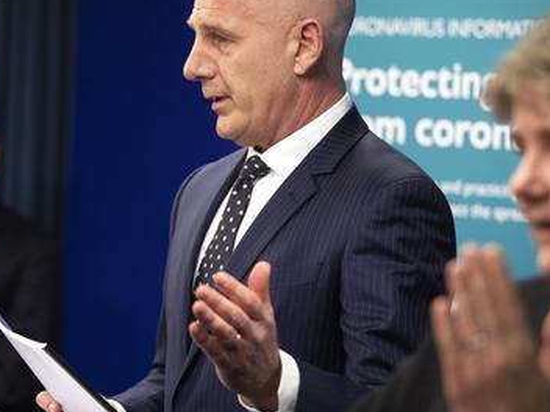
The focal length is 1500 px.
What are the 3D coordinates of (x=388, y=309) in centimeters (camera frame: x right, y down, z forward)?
(19, 18, 255)

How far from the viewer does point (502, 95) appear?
1.70 m

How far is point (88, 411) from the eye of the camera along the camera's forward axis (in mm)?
2417

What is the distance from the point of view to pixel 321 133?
9.50ft

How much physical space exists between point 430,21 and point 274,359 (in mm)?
2188

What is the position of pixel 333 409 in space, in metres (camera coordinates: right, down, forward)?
(0.10, 0.33, 2.46)

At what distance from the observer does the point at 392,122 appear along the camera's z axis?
14.2 ft

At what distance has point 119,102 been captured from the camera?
536cm

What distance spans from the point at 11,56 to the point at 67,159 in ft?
1.53

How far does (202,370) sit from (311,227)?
0.33 metres

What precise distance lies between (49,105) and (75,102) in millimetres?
353

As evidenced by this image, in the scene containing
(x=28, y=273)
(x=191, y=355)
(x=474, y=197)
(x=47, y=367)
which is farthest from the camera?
(x=28, y=273)

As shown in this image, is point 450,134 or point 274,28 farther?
point 450,134

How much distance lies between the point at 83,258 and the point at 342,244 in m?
2.97

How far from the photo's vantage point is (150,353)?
527cm

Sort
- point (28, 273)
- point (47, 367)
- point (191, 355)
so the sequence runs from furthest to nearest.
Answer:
1. point (28, 273)
2. point (191, 355)
3. point (47, 367)

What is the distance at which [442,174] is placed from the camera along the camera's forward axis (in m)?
4.25

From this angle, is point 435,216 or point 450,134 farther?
point 450,134

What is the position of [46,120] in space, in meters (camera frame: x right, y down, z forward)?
(-0.90, -0.34, 5.86)

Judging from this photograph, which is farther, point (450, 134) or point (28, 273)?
point (28, 273)

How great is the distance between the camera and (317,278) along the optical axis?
2.67 metres

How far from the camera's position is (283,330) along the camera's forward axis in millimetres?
2694

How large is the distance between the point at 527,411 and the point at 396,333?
1.18 m
